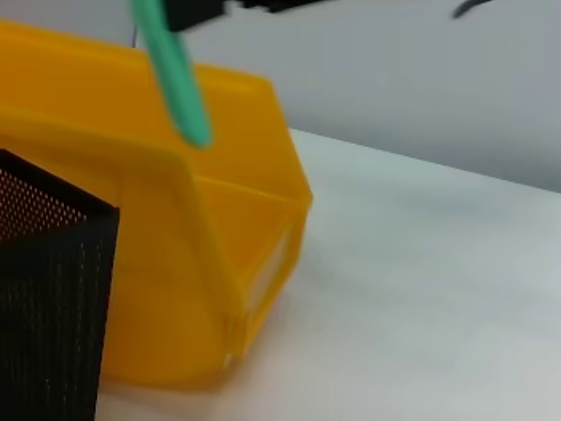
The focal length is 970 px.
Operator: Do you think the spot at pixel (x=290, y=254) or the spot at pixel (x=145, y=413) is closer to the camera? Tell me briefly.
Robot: It looks like the spot at pixel (x=145, y=413) is nearer.
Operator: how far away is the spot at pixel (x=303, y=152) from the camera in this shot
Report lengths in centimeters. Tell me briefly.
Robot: I'd estimate 78.0cm.
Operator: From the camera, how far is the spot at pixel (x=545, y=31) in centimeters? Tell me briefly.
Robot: Looks like 79.8cm.
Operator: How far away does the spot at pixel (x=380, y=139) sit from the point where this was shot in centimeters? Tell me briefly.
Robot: Approximately 85.8cm.
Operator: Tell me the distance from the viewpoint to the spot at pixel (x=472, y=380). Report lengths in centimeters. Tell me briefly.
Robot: It's about 50.0cm away.
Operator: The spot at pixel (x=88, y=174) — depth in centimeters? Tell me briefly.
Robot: It's about 39.7cm away.
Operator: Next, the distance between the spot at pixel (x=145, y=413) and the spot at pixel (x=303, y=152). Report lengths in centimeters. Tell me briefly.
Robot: The distance is about 39.0cm.
